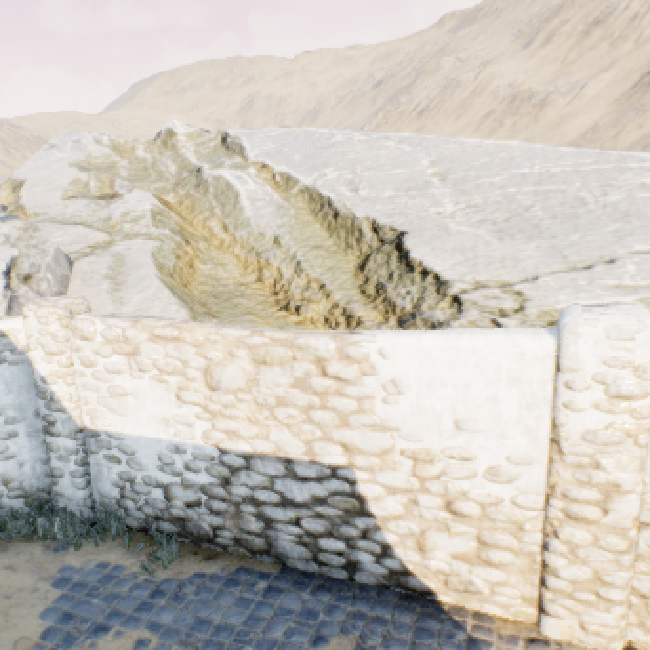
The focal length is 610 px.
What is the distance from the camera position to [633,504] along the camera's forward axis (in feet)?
19.3

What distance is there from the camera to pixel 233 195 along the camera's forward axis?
13.0 meters

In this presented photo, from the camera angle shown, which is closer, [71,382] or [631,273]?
[71,382]

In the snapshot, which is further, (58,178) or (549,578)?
(58,178)

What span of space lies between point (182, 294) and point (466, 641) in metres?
6.85

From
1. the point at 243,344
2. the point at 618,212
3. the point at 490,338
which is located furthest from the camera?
the point at 618,212

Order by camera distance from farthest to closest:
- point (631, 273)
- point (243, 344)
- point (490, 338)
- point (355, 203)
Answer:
point (355, 203)
point (631, 273)
point (243, 344)
point (490, 338)

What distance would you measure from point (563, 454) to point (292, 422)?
8.79ft

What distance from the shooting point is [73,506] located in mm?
8066

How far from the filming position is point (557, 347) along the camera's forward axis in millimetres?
5836

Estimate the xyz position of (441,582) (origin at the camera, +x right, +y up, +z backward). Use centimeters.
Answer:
(121, -281, -683)

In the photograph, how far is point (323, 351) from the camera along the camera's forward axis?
661 centimetres

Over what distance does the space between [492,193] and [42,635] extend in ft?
30.4

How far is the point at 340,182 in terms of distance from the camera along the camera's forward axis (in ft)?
40.0

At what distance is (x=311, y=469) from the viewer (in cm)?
699

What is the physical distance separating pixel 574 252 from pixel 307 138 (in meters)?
7.12

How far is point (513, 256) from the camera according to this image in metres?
9.37

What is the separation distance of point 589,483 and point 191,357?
14.0 ft

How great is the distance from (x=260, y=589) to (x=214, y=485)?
1.35 meters

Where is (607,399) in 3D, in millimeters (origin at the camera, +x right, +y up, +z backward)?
(2345, -654, -5719)

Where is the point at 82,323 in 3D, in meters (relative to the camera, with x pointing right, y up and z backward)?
(-3.18, 0.03, -7.56)

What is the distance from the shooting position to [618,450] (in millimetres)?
5793

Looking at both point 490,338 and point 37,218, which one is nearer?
point 490,338
